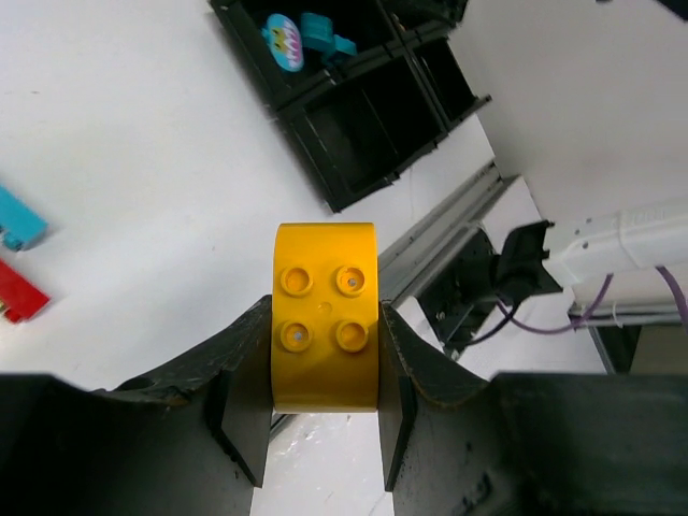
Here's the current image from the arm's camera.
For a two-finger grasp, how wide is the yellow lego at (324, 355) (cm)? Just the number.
3.2
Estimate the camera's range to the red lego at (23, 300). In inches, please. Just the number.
10.5
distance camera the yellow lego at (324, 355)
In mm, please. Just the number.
124
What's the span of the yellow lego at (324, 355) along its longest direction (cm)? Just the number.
5.7
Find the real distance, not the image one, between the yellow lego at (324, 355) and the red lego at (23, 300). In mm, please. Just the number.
246
